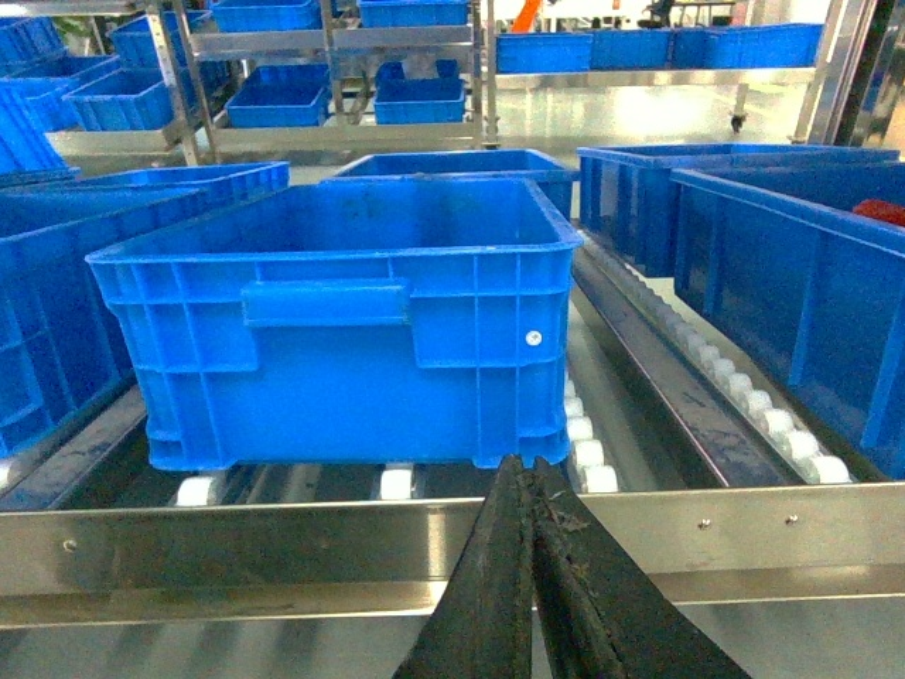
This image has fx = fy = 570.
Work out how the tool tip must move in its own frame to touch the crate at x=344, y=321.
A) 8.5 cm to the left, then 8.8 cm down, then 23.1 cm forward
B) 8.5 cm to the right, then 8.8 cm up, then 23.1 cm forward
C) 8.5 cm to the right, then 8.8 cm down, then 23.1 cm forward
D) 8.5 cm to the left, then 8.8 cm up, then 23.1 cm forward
A
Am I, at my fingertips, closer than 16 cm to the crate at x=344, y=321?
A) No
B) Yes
A
